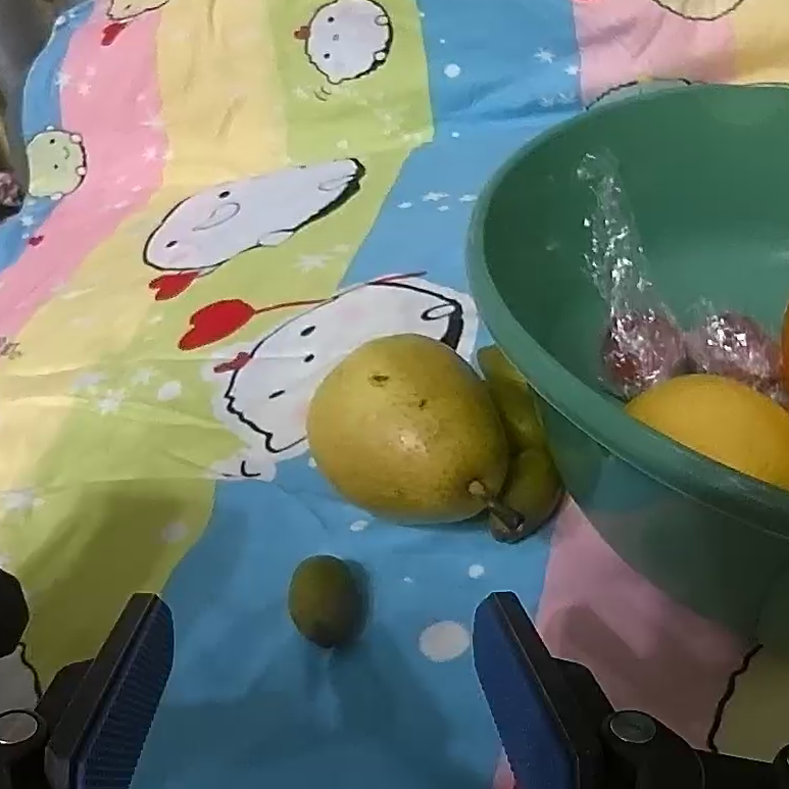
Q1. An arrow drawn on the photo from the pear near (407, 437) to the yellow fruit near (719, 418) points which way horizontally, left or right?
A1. Right

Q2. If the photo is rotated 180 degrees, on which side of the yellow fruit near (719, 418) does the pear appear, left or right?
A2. Right

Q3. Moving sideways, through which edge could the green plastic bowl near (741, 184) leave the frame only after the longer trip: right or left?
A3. Left

